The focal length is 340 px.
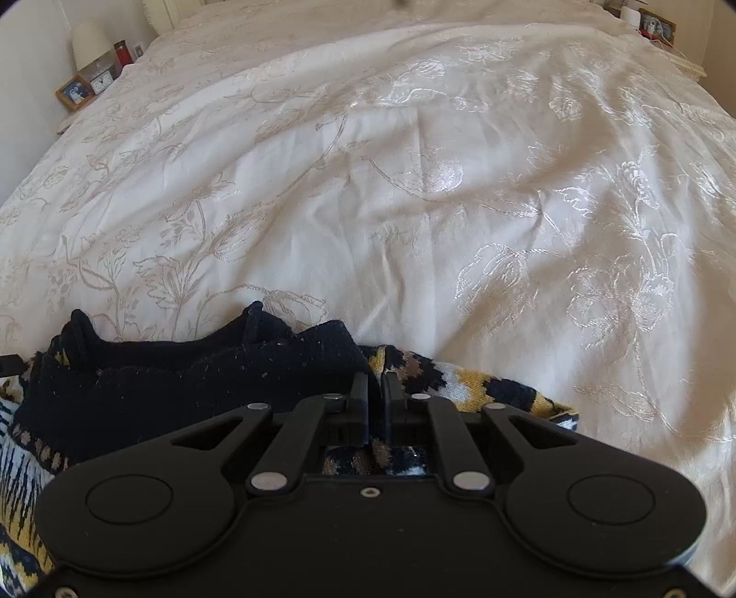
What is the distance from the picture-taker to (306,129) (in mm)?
272

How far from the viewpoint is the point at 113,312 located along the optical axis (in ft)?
0.679

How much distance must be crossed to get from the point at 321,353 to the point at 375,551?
0.397ft

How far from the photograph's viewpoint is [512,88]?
0.330 metres

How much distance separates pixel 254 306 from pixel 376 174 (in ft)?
0.407

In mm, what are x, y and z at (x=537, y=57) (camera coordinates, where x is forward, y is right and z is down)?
(388, 257, -374)

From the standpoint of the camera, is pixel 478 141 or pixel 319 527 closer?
pixel 319 527

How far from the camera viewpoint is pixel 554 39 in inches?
17.31

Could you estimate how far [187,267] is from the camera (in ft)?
0.712

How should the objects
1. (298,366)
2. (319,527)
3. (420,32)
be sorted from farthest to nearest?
(420,32) → (298,366) → (319,527)

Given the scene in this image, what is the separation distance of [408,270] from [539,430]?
129mm

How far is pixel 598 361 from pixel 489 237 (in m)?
0.096

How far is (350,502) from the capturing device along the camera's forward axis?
52 mm

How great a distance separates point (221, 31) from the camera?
0.654 meters

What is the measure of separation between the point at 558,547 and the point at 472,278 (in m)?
0.161

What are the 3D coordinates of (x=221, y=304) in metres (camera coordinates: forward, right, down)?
(0.202, -0.095, 0.003)

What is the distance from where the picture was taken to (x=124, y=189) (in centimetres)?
28.3

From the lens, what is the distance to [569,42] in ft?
1.427

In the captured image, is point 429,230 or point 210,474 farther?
point 429,230

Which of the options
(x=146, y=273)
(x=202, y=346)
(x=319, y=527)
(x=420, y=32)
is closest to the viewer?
(x=319, y=527)

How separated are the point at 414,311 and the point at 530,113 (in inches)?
10.87

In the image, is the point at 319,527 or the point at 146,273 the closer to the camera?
the point at 319,527

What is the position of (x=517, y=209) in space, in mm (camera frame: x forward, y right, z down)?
(201, 93, -57)
